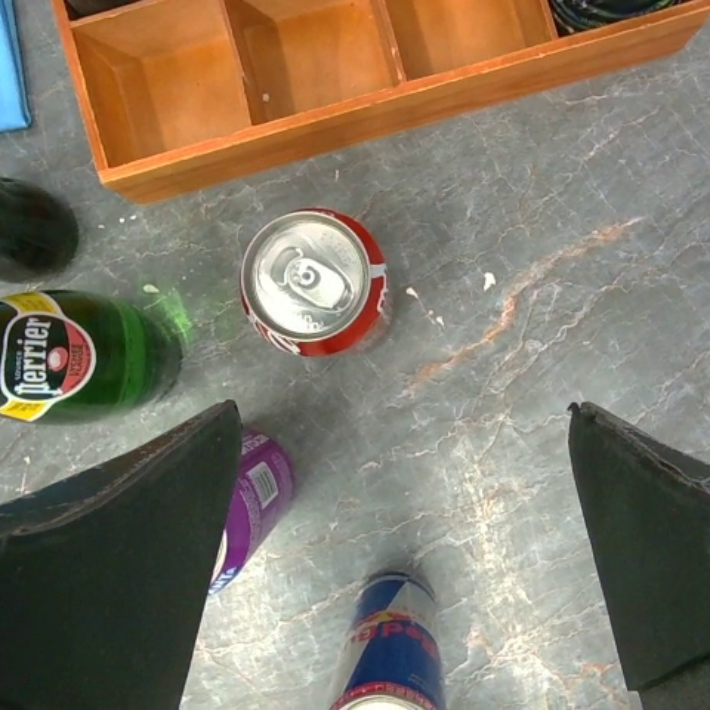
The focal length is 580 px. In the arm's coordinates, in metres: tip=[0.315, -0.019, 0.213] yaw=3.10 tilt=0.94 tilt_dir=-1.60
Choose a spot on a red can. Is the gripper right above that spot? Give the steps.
Red can: at (312, 266)
Where the gripper would land: (412, 402)
Gap right in the picture ≈ -0.039 m
Gap up in the picture ≈ 0.058 m
Picture right, in the arm's axes = (cos(yaw), sin(yaw)) = (cos(3.10), sin(3.10)) = (-0.999, 0.042)
Picture up, in the arm's axes = (-sin(yaw), cos(yaw)) = (-0.042, -0.999)
Move = gap right * picture right + gap up * picture up = -0.039 * (-0.999, 0.042) + 0.058 * (-0.042, -0.999) = (0.037, -0.060) m
Goal = tip + move = (0.315, -0.019) + (0.037, -0.060) = (0.352, -0.079) m
Length of the move = sqrt(0.037^2 + (-0.060)^2) = 0.070 m
Lined up (within 0.02 m)? 0.070 >= 0.02, so no
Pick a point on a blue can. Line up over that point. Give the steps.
Blue can: at (391, 666)
Where the gripper would land: (412, 402)
Gap right in the picture ≈ -0.008 m
Gap up in the picture ≈ -0.106 m
Picture right, in the arm's axes = (cos(yaw), sin(yaw)) = (cos(3.10), sin(3.10)) = (-0.999, 0.042)
Picture up, in the arm's axes = (-sin(yaw), cos(yaw)) = (-0.042, -0.999)
Move = gap right * picture right + gap up * picture up = -0.008 * (-0.999, 0.042) + (-0.106) * (-0.042, -0.999) = (0.012, 0.106) m
Goal = tip + move = (0.315, -0.019) + (0.012, 0.106) = (0.327, 0.087) m
Length of the move = sqrt(0.012^2 + 0.106^2) = 0.107 m
Lined up before moving (within 0.02 m)? 0.107 >= 0.02, so no
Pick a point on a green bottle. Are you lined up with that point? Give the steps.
Green bottle: at (43, 355)
Where the gripper would land: (412, 402)
Gap right in the picture ≈ -0.147 m
Gap up in the picture ≈ 0.022 m
Picture right, in the arm's axes = (cos(yaw), sin(yaw)) = (cos(3.10), sin(3.10)) = (-0.999, 0.042)
Picture up, in the arm's axes = (-sin(yaw), cos(yaw)) = (-0.042, -0.999)
Move = gap right * picture right + gap up * picture up = -0.147 * (-0.999, 0.042) + 0.022 * (-0.042, -0.999) = (0.146, -0.028) m
Goal = tip + move = (0.315, -0.019) + (0.146, -0.028) = (0.461, -0.047) m
Length of the move = sqrt(0.146^2 + (-0.028)^2) = 0.149 m
Lined up (within 0.02 m)? 0.149 >= 0.02, so no
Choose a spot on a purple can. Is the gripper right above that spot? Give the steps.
Purple can: at (264, 491)
Where the gripper would land: (412, 402)
Gap right in the picture ≈ -0.071 m
Gap up in the picture ≈ -0.042 m
Picture right, in the arm's axes = (cos(yaw), sin(yaw)) = (cos(3.10), sin(3.10)) = (-0.999, 0.042)
Picture up, in the arm's axes = (-sin(yaw), cos(yaw)) = (-0.042, -0.999)
Move = gap right * picture right + gap up * picture up = -0.071 * (-0.999, 0.042) + (-0.042) * (-0.042, -0.999) = (0.073, 0.039) m
Goal = tip + move = (0.315, -0.019) + (0.073, 0.039) = (0.388, 0.020) m
Length of the move = sqrt(0.073^2 + 0.039^2) = 0.083 m
Lined up (within 0.02 m)? 0.083 >= 0.02, so no
